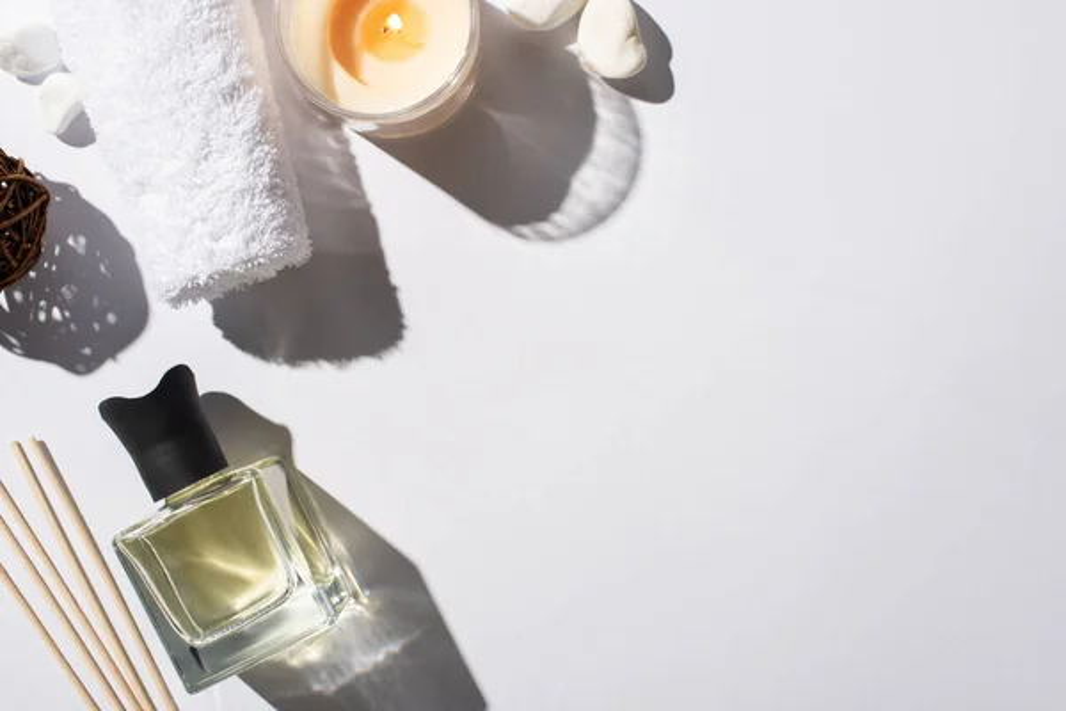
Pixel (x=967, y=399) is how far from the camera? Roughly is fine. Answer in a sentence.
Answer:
The scene depth at pixel (x=967, y=399) is 63 cm.
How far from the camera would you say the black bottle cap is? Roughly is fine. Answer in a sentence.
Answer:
From where the picture was taken, the black bottle cap is about 58 cm away.
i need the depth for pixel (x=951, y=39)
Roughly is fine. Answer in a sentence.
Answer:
The estimated depth of pixel (x=951, y=39) from the camera is 61 cm.
